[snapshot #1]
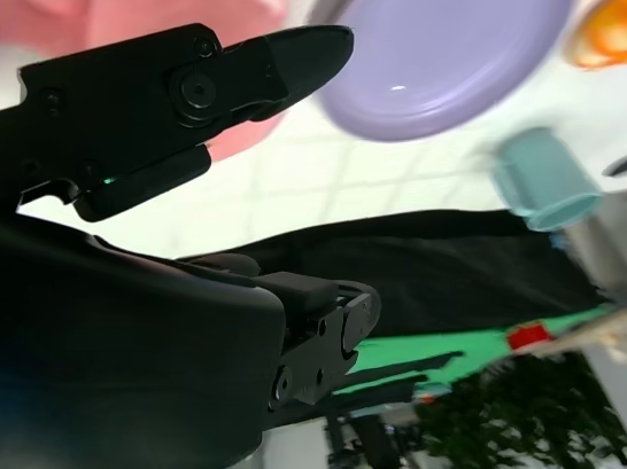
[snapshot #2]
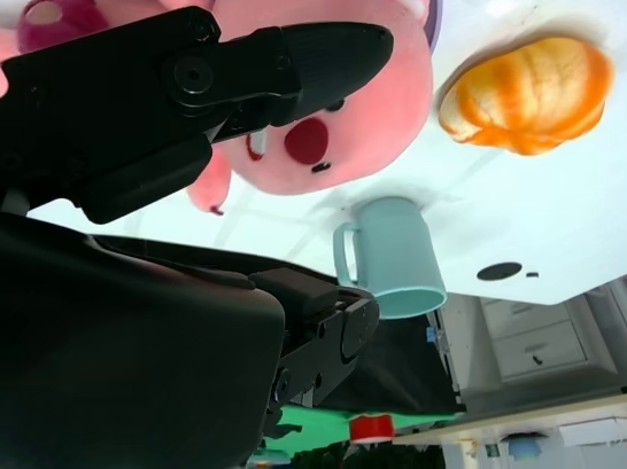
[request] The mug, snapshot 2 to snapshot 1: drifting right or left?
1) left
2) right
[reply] 2
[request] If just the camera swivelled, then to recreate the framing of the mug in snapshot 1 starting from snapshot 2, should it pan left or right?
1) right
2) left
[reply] 2
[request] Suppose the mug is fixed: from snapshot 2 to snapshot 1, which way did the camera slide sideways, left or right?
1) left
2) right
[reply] 1
